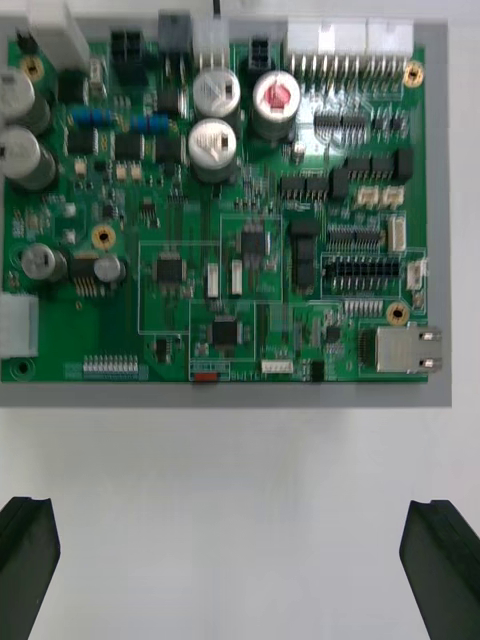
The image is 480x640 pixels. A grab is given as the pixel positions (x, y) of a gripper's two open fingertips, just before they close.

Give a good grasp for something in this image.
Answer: [[400, 299], [400, 397]]

